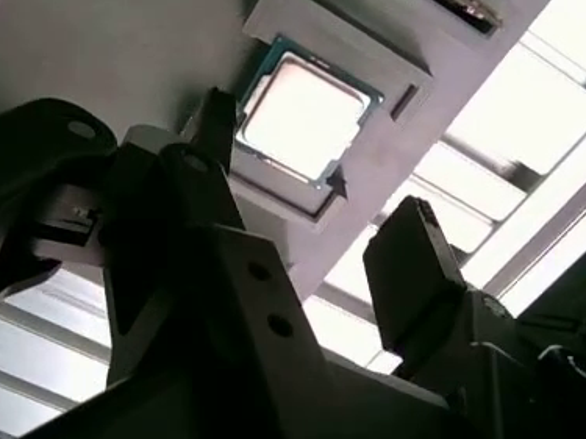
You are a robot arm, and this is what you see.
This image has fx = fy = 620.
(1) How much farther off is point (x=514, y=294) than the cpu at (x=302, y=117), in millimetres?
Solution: 62
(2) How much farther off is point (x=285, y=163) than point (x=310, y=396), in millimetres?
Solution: 126
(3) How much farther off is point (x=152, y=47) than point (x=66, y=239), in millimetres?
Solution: 87
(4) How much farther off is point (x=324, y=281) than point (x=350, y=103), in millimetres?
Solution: 62
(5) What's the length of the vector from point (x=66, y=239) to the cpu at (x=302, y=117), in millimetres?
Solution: 102
